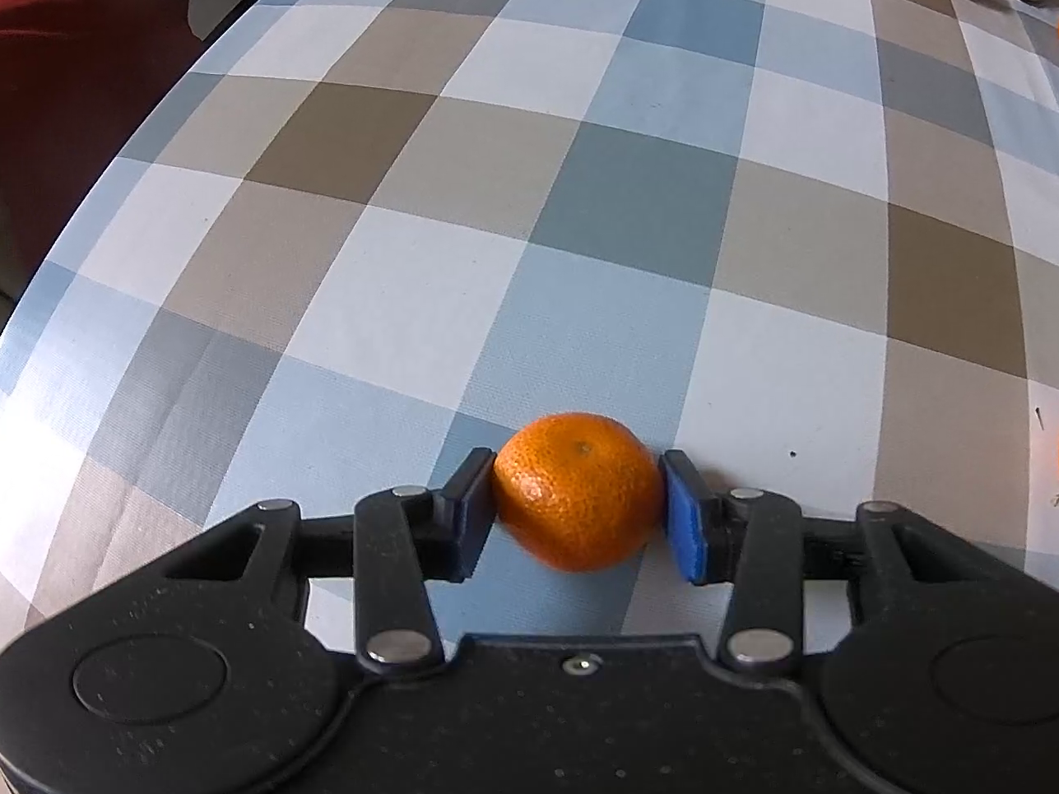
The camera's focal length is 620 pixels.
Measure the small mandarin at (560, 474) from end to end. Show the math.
Actual size ≈ 4.0 cm
Endpoints: (516, 432), (640, 551)
Apparent size = √((640 − 516)² + (551 − 432)²) = 172 px
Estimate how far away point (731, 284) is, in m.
0.20
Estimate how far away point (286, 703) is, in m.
0.05
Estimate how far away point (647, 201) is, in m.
0.22
